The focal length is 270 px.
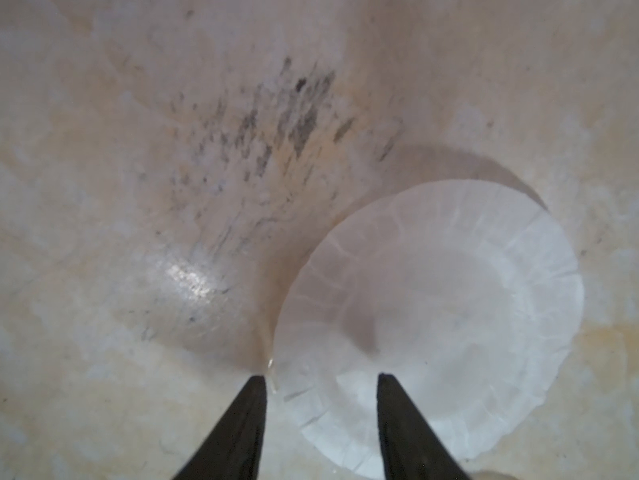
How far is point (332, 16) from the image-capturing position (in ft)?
0.270

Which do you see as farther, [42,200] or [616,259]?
[616,259]

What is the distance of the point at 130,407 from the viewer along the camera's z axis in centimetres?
10.4

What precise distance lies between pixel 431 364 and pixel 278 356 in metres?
0.063

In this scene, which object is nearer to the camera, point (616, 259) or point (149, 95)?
point (149, 95)

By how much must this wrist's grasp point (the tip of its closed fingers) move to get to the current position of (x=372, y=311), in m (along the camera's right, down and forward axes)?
(0.020, -0.024, 0.008)

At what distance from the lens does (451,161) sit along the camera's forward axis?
3.75 inches

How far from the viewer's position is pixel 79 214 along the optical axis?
0.288 ft

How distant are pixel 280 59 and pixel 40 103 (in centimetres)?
7.3

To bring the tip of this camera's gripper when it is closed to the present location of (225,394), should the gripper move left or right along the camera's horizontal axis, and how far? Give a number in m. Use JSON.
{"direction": "left", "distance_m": 0.037}

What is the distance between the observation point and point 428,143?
3.67 inches

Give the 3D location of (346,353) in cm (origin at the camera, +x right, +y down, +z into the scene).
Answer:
(1.1, 4.2, 10.7)

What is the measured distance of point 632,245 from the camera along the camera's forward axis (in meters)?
0.110

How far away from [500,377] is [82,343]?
16.3 centimetres

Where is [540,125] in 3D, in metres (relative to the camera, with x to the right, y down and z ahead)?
(0.079, -0.038, 0.096)

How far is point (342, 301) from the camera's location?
101 mm

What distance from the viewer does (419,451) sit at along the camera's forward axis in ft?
0.206

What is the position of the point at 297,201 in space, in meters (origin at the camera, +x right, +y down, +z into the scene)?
(-0.007, -0.012, 0.093)

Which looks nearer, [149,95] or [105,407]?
[149,95]

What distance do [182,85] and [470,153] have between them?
98 mm

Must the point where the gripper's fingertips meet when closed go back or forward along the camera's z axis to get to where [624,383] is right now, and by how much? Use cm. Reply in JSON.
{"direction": "forward", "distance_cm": 2.9}

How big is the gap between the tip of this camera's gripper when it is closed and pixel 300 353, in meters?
0.014

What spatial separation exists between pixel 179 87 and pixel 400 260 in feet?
0.297

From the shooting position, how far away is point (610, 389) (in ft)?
0.411

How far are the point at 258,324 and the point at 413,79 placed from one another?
9.6cm
